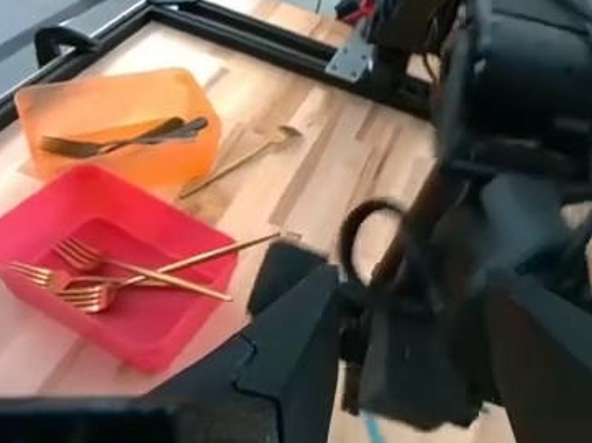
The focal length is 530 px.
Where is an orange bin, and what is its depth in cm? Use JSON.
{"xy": [104, 109], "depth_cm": 61.8}
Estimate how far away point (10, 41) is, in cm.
202.0
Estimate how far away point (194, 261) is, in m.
0.471
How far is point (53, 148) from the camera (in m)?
0.579
